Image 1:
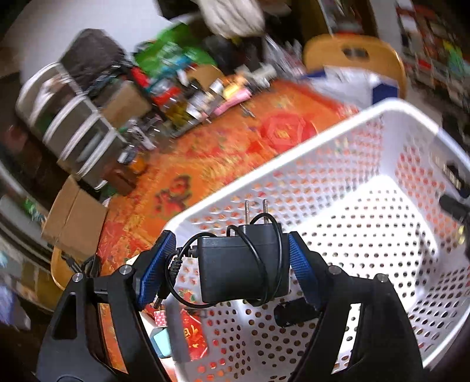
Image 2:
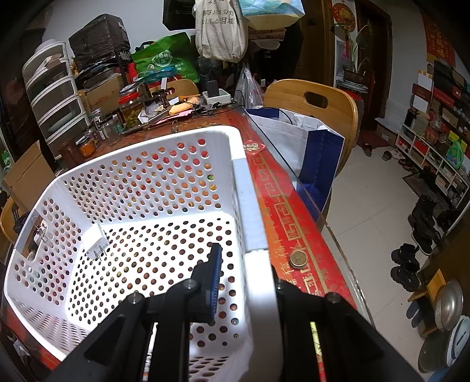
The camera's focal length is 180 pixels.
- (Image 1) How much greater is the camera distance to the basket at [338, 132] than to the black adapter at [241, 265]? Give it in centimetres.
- about 6 cm
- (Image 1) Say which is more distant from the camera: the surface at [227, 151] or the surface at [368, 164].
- the surface at [227, 151]
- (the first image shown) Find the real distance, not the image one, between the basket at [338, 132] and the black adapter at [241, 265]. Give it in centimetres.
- about 15 cm
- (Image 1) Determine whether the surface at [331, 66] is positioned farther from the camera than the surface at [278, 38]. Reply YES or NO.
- NO
